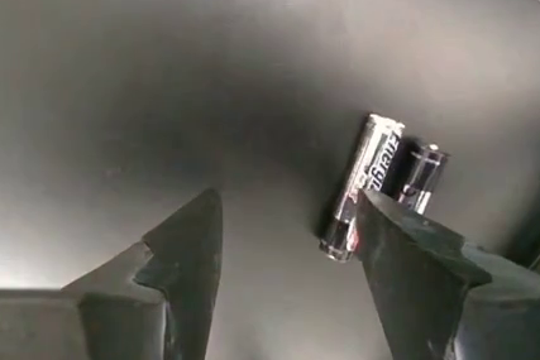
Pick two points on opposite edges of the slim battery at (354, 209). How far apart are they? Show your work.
Physical size ≈ 4.7 cm
Opposite edges: (336, 259), (388, 119)
Size in the image = √((388 − 336)² + (259 − 119)²) = 149 px
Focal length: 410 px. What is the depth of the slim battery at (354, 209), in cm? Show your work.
Distance = focal length × physical size / size in the image = 410 × 4.7 / 149 = 12.9 cm
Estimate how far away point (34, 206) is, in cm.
12.1
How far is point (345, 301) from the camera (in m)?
0.140
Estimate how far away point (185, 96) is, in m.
0.118
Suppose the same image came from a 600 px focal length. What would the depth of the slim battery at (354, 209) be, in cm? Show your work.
Distance = focal length × physical size / size in the image = 600 × 4.7 / 149 = 18.9 cm
